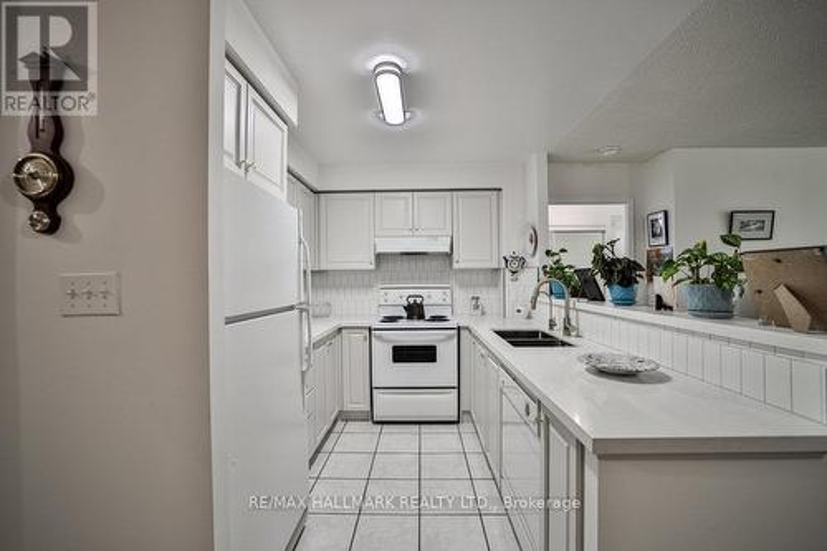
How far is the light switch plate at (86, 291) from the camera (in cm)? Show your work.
Endpoints: (60, 293), (121, 293)
Physical span ≈ 18.7 cm
Span in the image = 121 - 60 = 61 px
Focal length ≈ 330 px
Depth = focal length · physical span / span in the image = 330 · 18.7 / 61 = 101.2 cm
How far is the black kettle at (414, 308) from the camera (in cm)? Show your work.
Endpoints: (413, 294), (413, 320)
Physical span ≈ 26.9 cm
Span in the image = 320 - 294 = 26 px
Depth = focal length · physical span / span in the image = 330 · 26.9 / 26 = 341.4 cm
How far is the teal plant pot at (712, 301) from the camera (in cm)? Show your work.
Endpoints: (684, 301), (734, 301)
Physical span ≈ 19.4 cm
Span in the image = 734 - 684 = 50 px
Depth = focal length · physical span / span in the image = 330 · 19.4 / 50 = 128.0 cm
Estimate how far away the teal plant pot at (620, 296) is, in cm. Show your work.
Endpoints: (608, 294), (636, 294)
Physical span ≈ 15.7 cm
Span in the image = 636 - 608 = 28 px
Depth = focal length · physical span / span in the image = 330 · 15.7 / 28 = 185.0 cm
